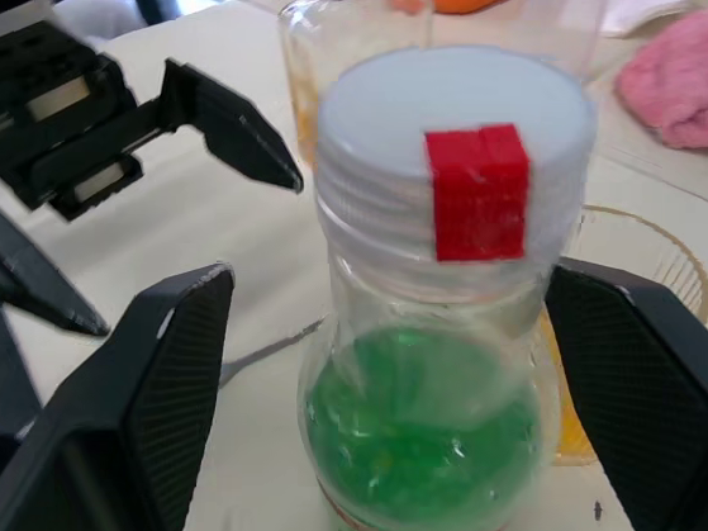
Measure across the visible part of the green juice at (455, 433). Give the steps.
Real size ≈ 5.1 cm
Opposite edges: (307, 428), (541, 437)
Size in pixels = √((541 − 307)² + (437 − 428)²) = 234 px
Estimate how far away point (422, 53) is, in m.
0.077
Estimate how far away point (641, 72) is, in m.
0.408
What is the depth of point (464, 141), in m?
0.061
